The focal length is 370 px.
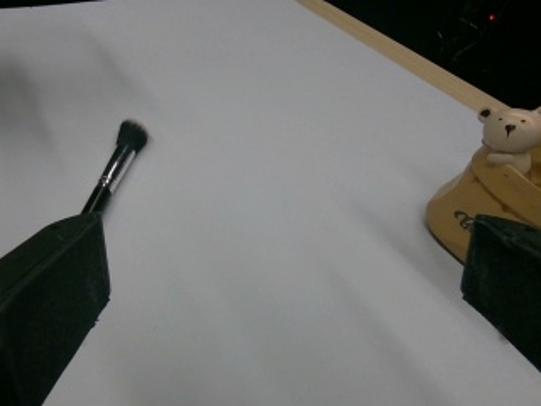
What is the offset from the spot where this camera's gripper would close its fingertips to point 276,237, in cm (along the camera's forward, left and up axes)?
(13.9, 0.0, -1.7)

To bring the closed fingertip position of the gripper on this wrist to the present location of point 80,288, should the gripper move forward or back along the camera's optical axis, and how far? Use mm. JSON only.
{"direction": "back", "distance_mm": 41}

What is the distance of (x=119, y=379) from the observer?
0.579 feet

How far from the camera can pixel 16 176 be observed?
0.25 metres

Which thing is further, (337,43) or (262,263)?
(337,43)

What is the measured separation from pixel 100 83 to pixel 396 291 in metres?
0.32

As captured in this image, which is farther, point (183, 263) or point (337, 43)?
point (337, 43)

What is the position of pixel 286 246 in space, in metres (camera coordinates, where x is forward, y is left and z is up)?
(0.248, -0.011, -0.029)

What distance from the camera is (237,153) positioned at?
12.09 inches

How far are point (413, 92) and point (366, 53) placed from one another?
0.10 m

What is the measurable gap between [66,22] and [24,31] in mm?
48

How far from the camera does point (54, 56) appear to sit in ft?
1.22

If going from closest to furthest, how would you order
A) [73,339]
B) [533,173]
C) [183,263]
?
[73,339] < [183,263] < [533,173]

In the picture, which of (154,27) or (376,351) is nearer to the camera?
(376,351)

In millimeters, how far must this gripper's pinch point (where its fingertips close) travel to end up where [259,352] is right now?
112

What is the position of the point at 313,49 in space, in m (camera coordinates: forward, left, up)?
(0.465, -0.054, 0.193)

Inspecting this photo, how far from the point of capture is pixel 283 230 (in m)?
0.26

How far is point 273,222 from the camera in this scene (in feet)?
0.85

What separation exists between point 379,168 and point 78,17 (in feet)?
1.32

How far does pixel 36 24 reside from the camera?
0.41 meters

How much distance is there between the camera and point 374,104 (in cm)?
39.4

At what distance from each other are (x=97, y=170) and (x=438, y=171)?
28.3cm

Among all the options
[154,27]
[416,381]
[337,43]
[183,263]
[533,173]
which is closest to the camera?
[416,381]

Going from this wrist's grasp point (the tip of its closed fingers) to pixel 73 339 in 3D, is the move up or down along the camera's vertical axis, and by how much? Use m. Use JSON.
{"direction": "down", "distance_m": 0.020}

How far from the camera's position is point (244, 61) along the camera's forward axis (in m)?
0.42

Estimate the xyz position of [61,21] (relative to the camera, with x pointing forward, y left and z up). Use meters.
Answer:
(0.425, 0.250, 0.218)

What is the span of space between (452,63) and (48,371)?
2.16 meters
